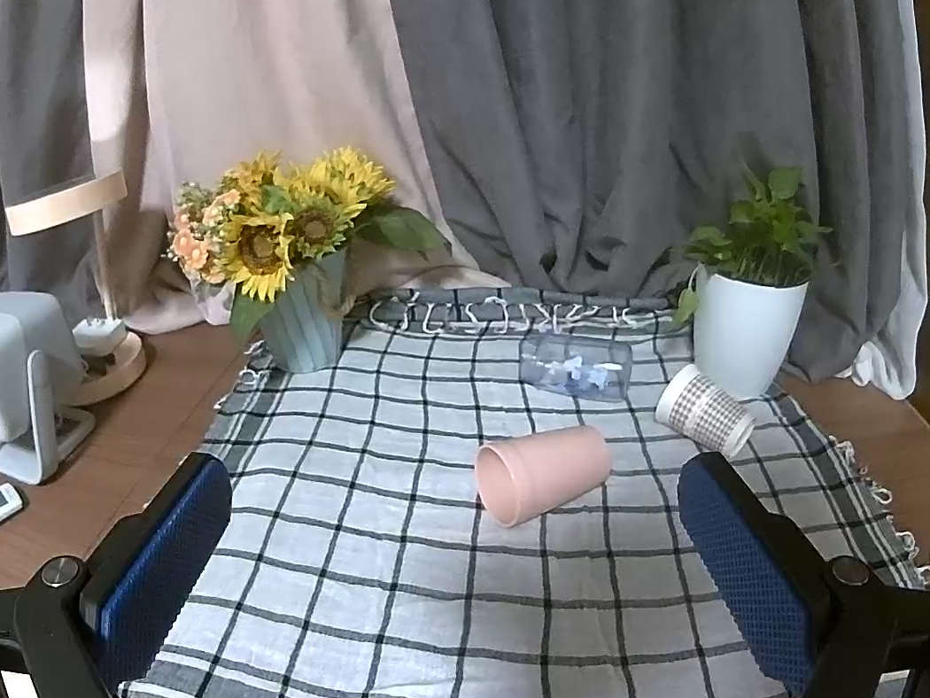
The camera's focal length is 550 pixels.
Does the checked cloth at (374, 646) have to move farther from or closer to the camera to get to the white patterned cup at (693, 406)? Farther.
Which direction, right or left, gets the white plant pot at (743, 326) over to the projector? Left.
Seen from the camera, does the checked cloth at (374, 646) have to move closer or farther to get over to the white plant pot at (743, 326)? Farther.
